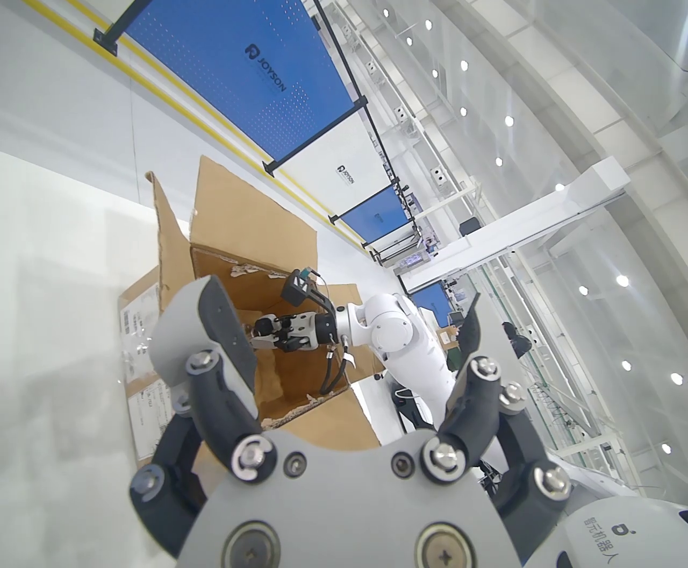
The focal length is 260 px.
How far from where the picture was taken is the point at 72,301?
30.4 centimetres

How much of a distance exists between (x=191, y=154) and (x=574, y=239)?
8.13m

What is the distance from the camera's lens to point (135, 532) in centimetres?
25.6

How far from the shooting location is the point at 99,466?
10.20 inches

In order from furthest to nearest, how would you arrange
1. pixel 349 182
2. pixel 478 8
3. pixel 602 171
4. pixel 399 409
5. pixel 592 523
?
pixel 478 8, pixel 602 171, pixel 349 182, pixel 399 409, pixel 592 523

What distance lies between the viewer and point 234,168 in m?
2.02

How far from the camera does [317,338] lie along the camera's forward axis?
0.45 m

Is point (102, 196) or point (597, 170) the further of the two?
point (597, 170)

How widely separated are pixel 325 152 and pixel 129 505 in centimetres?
281.5

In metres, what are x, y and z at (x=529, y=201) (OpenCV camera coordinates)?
(4.545, -2.085, 6.369)

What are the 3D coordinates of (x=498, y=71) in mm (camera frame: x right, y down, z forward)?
(3662, -5286, 6001)

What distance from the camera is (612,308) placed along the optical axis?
19.139ft

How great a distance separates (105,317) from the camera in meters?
0.33

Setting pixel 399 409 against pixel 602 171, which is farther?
pixel 602 171

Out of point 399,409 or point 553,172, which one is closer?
point 399,409

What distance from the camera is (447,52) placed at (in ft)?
21.88

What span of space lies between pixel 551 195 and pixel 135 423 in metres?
7.18

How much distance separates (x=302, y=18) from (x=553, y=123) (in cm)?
651.8

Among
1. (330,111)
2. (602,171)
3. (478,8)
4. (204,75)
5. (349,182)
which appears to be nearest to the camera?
(204,75)

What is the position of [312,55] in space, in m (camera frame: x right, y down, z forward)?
(-0.274, -1.633, 1.757)

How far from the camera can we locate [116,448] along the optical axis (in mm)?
280

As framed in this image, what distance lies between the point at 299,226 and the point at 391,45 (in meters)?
9.84

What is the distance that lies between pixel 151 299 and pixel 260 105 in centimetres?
224.5
